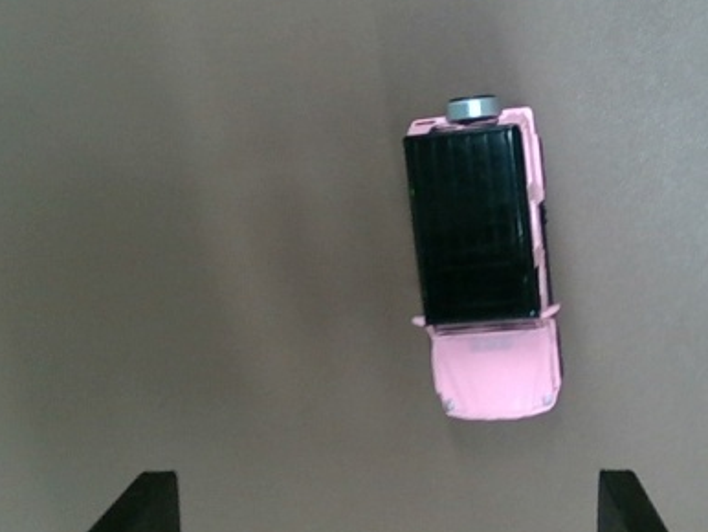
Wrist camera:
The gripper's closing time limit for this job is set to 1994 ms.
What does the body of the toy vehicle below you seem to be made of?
The body seems to be made of plastic.
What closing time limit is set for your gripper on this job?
My gripper's closing time limit is set to 1994 ms.
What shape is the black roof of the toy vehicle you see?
The black roof is rectangular.
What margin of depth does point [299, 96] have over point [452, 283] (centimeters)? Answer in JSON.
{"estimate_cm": 4.9}
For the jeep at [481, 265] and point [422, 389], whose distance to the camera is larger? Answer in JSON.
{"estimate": "point [422, 389]"}
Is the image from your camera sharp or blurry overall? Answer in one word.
Blurry
